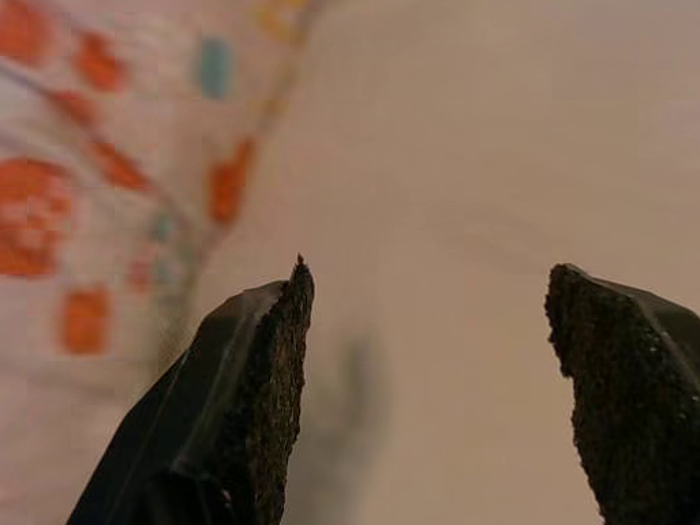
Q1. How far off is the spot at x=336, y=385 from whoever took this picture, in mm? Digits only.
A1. 225

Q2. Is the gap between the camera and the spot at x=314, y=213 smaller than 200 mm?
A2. No

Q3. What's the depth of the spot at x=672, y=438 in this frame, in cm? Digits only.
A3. 6.5

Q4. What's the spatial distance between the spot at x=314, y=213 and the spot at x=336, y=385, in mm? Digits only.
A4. 78

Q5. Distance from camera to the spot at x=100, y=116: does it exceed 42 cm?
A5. No

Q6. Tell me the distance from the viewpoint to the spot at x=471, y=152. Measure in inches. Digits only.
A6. 9.9

